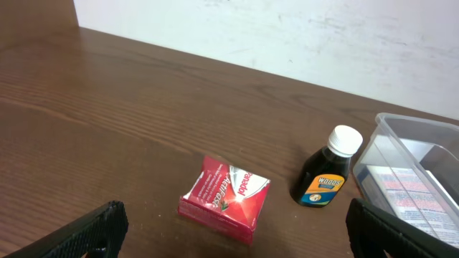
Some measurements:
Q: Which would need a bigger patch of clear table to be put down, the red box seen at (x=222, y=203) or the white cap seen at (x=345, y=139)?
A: the red box
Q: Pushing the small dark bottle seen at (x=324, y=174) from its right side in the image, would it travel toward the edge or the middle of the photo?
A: the middle
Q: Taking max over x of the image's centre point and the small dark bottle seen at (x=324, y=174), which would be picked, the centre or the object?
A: the object
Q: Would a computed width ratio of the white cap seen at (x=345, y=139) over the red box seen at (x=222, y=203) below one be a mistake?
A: no
